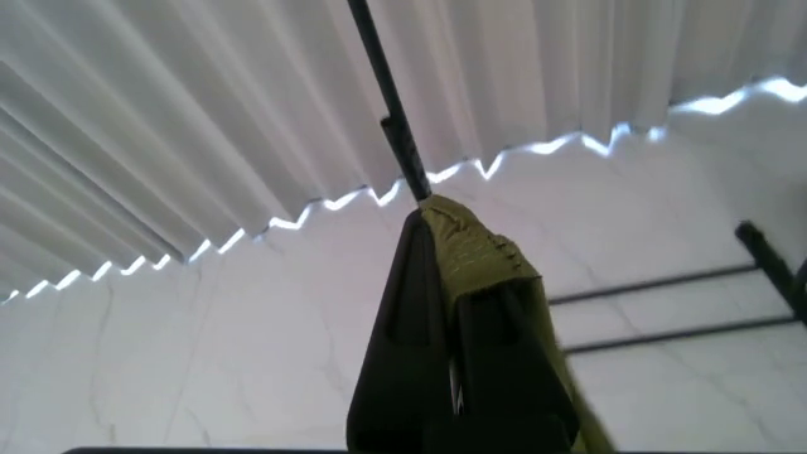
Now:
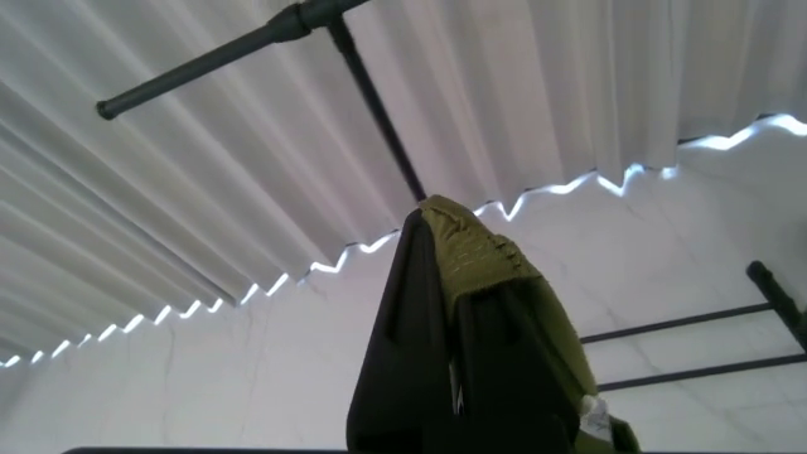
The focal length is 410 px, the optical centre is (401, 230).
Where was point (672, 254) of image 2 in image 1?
[658, 214]
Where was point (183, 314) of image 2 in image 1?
[125, 271]
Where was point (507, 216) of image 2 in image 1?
[485, 174]
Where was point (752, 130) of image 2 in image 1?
[745, 93]
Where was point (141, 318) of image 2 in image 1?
[78, 274]
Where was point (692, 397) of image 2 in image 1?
[675, 360]
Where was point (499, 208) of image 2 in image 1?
[477, 166]
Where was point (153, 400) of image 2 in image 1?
[82, 362]
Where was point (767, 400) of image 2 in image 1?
[753, 363]
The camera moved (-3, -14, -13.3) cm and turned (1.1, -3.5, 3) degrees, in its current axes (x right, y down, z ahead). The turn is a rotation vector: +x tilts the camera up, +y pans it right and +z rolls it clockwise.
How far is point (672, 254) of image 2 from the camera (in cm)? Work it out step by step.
Match in image 1: (658, 214)
Lens distortion: small
With the camera's turn undone = (658, 214) rotated by (-1.1, 3.5, -3) degrees = (693, 207)
Shift in y = 207 - 254 = -47 px
Pixels from centre = 207 - 230 = -23 px
Depth = (focal length * move down - pixels from centre * move ahead) / shift = (410 * (-14) - (-23) * (-13.3)) / (-47) = (-5740 - 305.9) / (-47) = -6045.9 / (-47) = 128.6 cm
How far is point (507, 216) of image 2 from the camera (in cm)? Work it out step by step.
Match in image 1: (485, 174)
Lens distortion: small
With the camera's turn undone = (485, 174) rotated by (-1.1, 3.5, -3) degrees = (508, 176)
Shift in y = 176 - 216 = -40 px
Pixels from centre = 176 - 230 = -54 px
Depth = (focal length * move down - pixels from centre * move ahead) / shift = (410 * (-14) - (-54) * (-13.3)) / (-40) = (-5740 - 718.2) / (-40) = -6458.2 / (-40) = 161.5 cm
